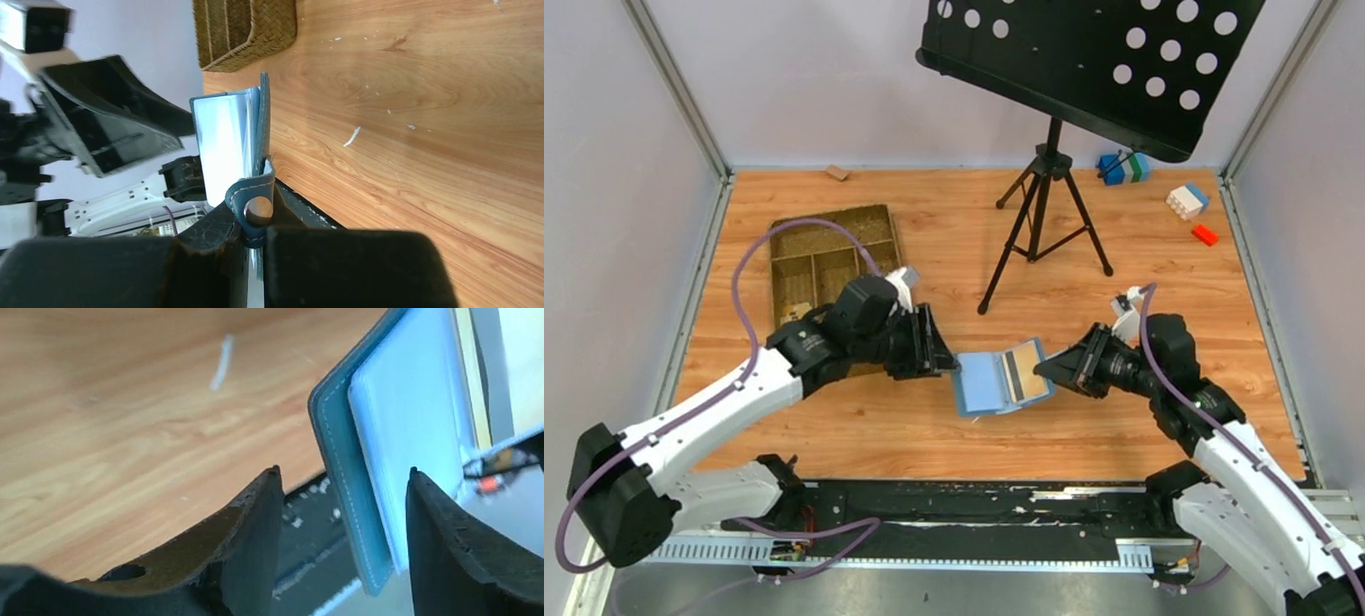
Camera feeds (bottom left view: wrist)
The grey strip at pixel (489,341) sits 19.2 centimetres from the camera.
Looking through the camera, the card holder at pixel (410,402) is about 17.0 centimetres away.
The z-distance from the camera to the surface at (511,519) is 60.9 centimetres.
The card holder at pixel (410,402) and the grey strip at pixel (489,341) are 5.6 centimetres apart.
Straight-line distance, the surface at (199,495) to the surface at (331,553): 14.4 centimetres.
